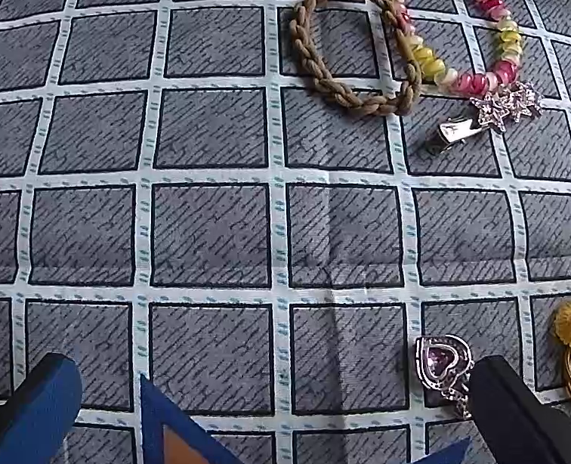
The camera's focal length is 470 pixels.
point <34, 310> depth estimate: 13 cm.
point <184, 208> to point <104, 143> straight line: 4 cm.
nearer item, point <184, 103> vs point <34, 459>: Point <34, 459>.
